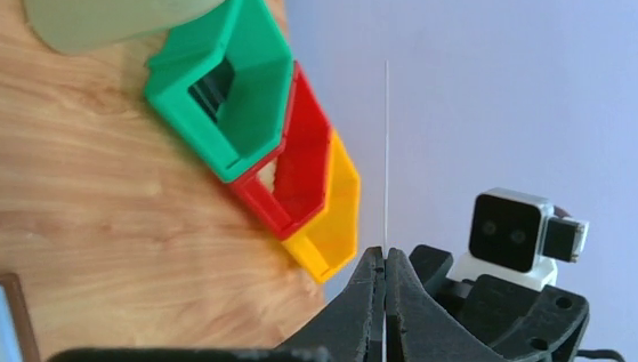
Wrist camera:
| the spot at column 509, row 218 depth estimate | 0.271 metres |
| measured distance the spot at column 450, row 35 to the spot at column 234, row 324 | 0.541 metres |
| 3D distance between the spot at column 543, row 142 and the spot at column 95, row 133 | 0.586 metres |
